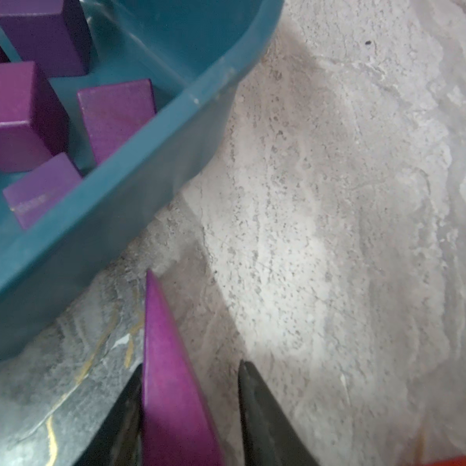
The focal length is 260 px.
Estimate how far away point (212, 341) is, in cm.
10.4
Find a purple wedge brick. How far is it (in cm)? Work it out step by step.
Position in the image: (118, 107)
Edge pixels: (86, 128), (155, 110)
Span in the image = √((155 − 86)² + (128 − 110)²) = 71 px
Actual span ≈ 2.9 cm
Depth = focal length × actual span / span in the image = 260 × 2.9 / 71 = 10.6 cm
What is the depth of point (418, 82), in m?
0.144
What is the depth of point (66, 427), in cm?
9.5
